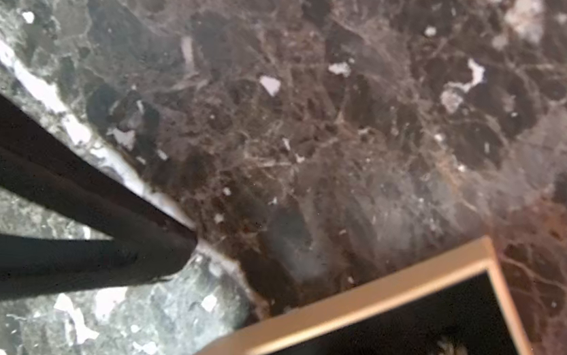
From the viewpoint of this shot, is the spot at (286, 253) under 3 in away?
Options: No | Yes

No

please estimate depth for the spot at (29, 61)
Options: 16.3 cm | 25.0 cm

16.3 cm

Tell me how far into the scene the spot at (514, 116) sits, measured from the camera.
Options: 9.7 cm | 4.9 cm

9.7 cm

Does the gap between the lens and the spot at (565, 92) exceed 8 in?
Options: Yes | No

No

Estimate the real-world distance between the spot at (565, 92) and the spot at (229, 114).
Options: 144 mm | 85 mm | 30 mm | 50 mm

85 mm

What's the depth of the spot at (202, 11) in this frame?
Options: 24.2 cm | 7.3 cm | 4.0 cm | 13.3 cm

13.3 cm

